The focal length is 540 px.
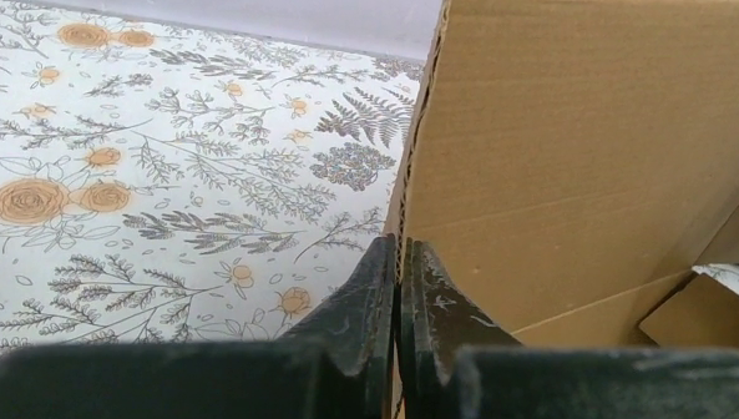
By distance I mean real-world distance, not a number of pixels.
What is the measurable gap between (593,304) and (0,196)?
0.357m

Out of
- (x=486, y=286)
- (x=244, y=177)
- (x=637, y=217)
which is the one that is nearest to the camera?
(x=486, y=286)

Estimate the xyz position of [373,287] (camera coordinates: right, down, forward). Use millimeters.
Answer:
(1, 15, 104)

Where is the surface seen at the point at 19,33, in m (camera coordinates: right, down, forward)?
(-0.290, -0.147, 0.461)

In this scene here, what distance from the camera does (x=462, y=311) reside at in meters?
0.092

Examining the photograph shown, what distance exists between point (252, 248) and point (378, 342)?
11.39 inches

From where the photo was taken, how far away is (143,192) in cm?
37.2

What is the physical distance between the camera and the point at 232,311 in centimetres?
32.5

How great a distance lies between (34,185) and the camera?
0.356 m

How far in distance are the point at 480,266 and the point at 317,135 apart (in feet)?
0.939

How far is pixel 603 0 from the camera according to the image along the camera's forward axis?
14.1 cm

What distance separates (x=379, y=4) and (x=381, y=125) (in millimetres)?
163

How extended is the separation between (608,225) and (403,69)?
38.7cm

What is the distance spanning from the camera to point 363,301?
3.81 inches

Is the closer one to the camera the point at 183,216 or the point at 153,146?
the point at 183,216

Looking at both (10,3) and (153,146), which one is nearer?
(153,146)

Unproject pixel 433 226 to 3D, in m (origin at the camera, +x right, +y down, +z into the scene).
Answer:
(0.021, 0.005, 0.170)

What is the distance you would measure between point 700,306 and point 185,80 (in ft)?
1.414

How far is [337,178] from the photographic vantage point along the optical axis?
428 mm

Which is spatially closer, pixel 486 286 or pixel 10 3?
pixel 486 286

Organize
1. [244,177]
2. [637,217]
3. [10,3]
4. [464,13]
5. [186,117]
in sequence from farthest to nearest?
[10,3] → [186,117] → [244,177] → [637,217] → [464,13]

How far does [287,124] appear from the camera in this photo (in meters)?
0.462

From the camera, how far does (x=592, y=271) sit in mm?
256
